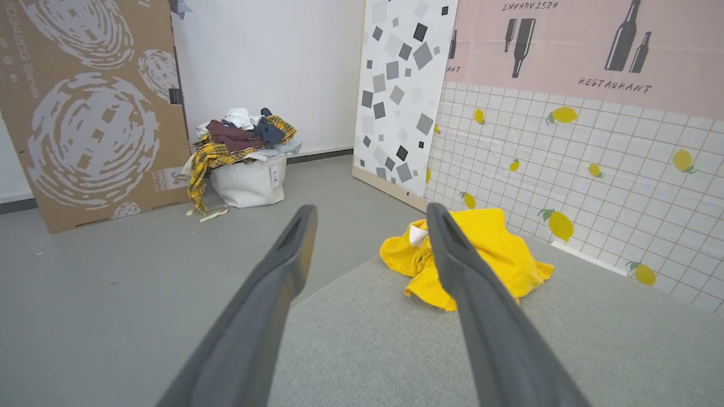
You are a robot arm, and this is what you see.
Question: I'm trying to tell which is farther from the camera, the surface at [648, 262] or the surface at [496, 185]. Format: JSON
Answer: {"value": "surface at [496, 185]"}

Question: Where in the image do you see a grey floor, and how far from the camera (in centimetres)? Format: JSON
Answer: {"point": [112, 283], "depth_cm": 86.8}

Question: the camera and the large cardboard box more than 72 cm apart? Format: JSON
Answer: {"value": true}

